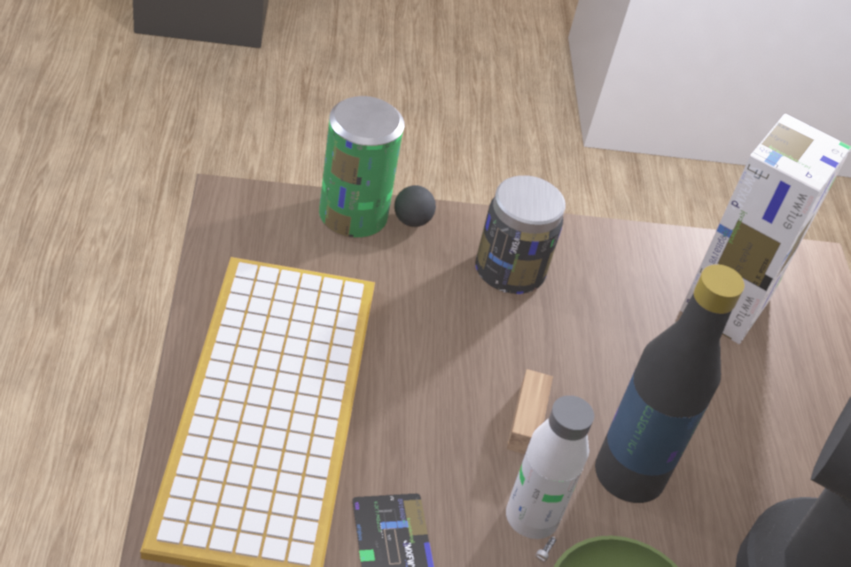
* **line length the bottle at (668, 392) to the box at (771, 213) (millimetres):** 224
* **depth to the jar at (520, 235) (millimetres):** 1030
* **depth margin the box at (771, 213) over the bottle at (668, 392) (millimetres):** 136
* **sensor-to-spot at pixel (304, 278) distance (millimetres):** 1039
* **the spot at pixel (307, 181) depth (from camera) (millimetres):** 2080
